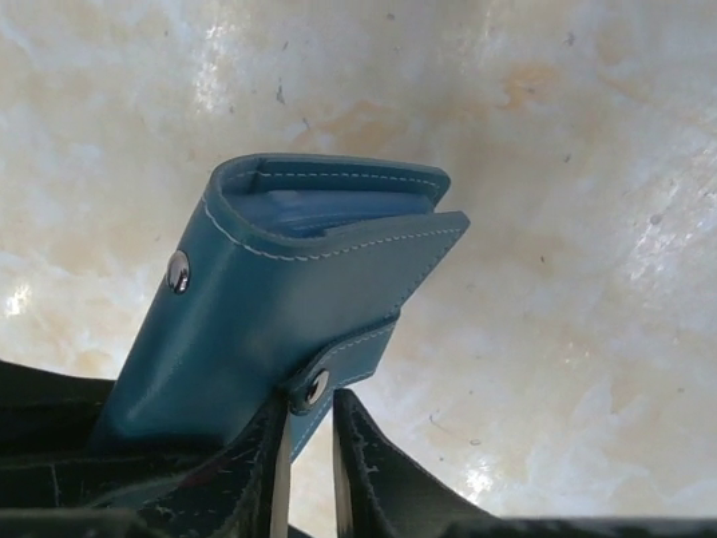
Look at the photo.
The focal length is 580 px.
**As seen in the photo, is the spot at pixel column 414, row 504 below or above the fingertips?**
below

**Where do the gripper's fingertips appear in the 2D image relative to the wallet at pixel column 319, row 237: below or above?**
below

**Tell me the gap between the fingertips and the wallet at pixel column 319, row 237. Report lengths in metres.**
0.063 m

